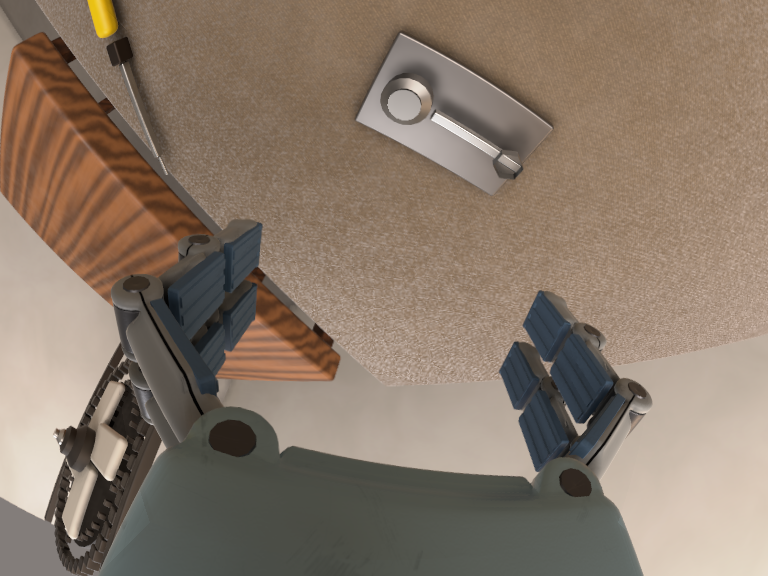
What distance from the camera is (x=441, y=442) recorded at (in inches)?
41.07

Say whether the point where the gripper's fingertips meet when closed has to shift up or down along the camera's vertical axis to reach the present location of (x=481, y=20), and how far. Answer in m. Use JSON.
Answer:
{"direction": "up", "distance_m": 0.223}

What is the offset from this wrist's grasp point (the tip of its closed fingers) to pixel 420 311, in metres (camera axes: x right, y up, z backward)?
(0.053, -0.029, -0.388)

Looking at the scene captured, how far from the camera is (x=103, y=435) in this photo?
0.499 m

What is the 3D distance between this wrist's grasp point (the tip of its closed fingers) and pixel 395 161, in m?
0.239

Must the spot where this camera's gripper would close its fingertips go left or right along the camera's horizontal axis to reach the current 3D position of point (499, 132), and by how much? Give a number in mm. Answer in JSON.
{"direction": "right", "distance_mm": 100}

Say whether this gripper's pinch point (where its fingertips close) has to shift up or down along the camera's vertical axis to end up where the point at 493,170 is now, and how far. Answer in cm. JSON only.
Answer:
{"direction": "up", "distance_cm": 12.1}

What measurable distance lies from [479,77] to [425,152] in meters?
0.092

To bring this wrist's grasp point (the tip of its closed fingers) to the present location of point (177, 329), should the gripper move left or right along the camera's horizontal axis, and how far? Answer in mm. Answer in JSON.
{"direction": "left", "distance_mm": 49}

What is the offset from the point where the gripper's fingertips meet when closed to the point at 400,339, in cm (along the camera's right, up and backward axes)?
(2.5, -8.5, -46.6)

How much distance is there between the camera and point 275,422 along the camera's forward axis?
4.826ft

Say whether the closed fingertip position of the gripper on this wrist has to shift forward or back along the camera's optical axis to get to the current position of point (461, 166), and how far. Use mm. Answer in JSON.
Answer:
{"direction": "forward", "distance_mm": 169}

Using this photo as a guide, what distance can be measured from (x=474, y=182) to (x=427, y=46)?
0.467 ft

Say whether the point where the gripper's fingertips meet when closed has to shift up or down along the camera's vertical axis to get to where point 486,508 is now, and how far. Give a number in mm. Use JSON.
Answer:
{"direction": "down", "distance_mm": 27}

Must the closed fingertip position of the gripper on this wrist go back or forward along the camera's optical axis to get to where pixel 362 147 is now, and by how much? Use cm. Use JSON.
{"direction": "forward", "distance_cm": 18.9}

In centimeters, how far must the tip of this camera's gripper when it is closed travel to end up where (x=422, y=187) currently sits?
24.5

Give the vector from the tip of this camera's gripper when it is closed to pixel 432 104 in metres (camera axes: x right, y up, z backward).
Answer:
(0.039, 0.169, -0.126)

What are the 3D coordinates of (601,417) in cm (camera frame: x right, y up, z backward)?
(5.6, -3.3, -7.3)

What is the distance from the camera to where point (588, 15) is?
18.2 cm

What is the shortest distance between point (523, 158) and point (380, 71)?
0.153 metres
